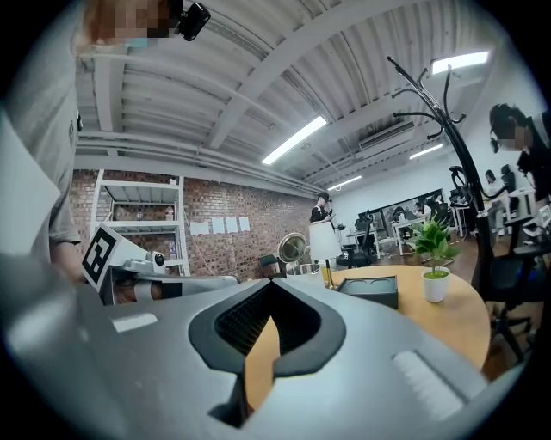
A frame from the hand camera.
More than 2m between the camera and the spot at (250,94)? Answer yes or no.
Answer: no
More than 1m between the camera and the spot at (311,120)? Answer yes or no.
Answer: yes
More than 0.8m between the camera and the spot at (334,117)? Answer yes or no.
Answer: yes
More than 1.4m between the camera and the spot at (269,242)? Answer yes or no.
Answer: yes
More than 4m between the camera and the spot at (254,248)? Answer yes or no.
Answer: no
